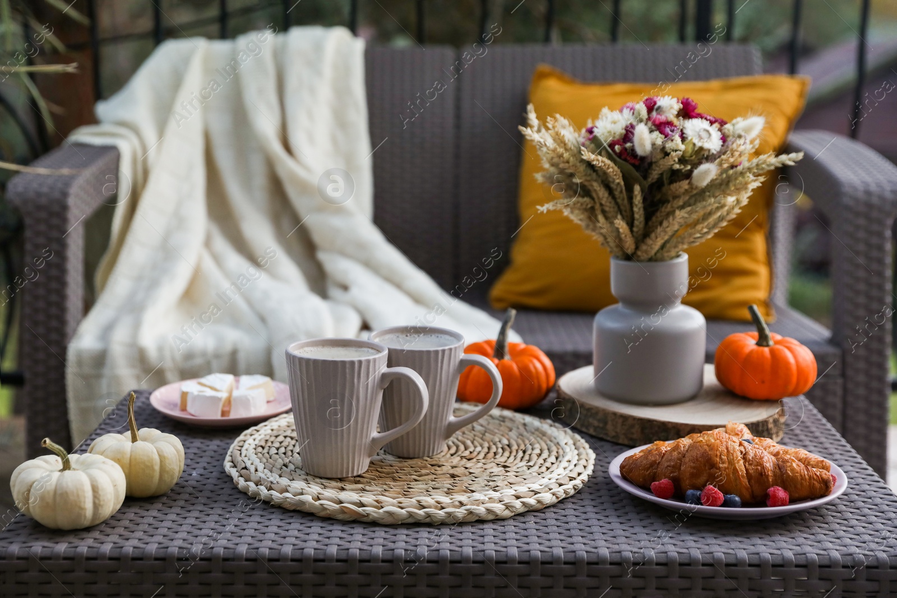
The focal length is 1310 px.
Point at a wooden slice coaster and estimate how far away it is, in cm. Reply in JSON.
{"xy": [663, 417], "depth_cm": 138.0}
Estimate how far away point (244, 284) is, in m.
2.00
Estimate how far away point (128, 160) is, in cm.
205.4
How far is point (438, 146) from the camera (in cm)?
219.9
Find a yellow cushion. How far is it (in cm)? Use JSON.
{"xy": [581, 256], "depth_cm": 199.8}
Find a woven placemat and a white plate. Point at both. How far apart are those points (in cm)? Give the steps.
Woven placemat: at (426, 484), depth ≈ 124.0 cm
White plate: at (723, 509), depth ≈ 117.7 cm
Difference across the image ≈ 26.8 cm
Depth difference = 124.0 - 117.7 = 6.3 cm
Distance = sqrt(difference across the image^2 + depth difference^2) = sqrt(26.8^2 + 6.3^2) = 27.5 cm
